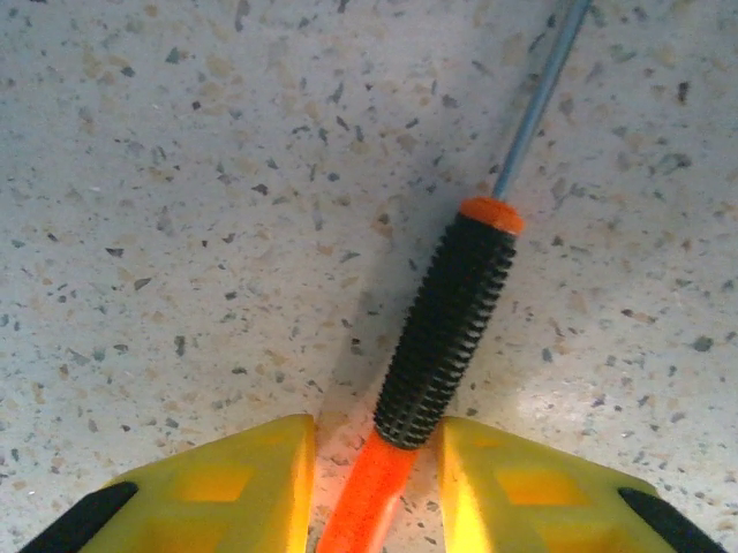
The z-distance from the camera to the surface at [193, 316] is 0.088 m.
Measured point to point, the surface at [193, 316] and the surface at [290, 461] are 0.035 m apart.
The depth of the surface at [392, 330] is 0.088 m.
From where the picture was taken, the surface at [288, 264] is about 0.085 m away.
